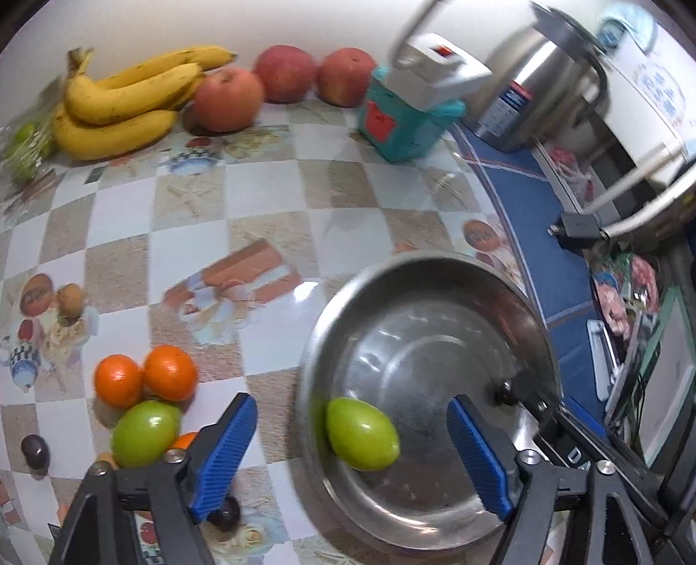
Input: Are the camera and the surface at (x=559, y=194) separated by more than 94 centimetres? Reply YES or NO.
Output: NO
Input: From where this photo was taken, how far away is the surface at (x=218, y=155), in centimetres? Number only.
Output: 24.0
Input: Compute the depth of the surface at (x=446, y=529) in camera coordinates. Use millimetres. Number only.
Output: 152
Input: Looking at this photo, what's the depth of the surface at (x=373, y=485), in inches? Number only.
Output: 6.7
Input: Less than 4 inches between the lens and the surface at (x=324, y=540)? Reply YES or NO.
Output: NO
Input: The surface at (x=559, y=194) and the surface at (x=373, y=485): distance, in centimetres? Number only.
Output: 53.4
